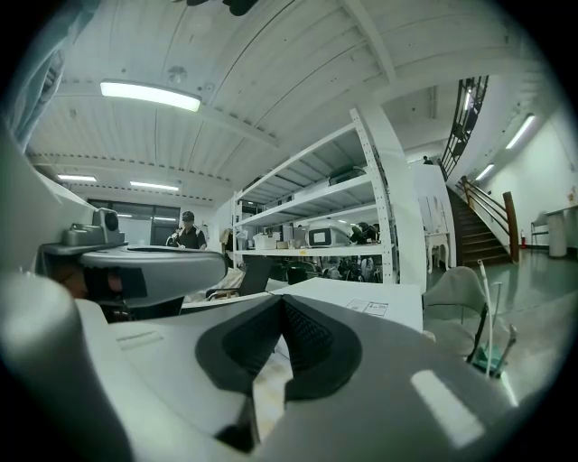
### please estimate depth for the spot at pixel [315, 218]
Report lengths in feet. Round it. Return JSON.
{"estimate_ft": 5}

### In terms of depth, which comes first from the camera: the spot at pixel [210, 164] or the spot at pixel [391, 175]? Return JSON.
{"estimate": "spot at pixel [391, 175]"}

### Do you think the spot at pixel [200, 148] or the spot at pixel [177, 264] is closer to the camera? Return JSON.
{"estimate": "spot at pixel [177, 264]"}

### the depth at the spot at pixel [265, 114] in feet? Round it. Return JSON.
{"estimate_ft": 5}

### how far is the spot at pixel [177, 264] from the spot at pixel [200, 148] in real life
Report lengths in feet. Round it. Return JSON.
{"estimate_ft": 10}

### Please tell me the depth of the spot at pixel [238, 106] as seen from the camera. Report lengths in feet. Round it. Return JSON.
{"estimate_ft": 5}

